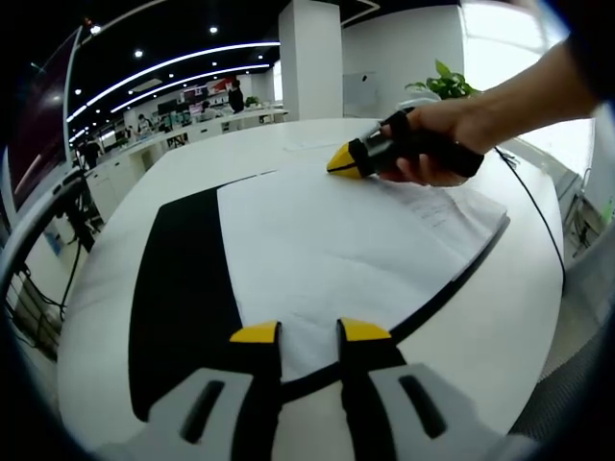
In this image, the depth of pixel <223, 270> is roughly 165 mm.
In this image, the depth of pixel <187, 206> is roughly 266 mm.
Of pixel <443, 81> and pixel <419, 268>, the camera is closer to pixel <419, 268>.
In the comparison between pixel <196, 97> and pixel <268, 304>, the closer to the camera is pixel <268, 304>.
Looking through the camera, pixel <344, 129> is about 709 mm away.
The direct distance between pixel <268, 304> and pixel <223, 270> works out to 59 mm.
The distance separating pixel <344, 129> and pixel <196, 97> is roughly 4778 mm.
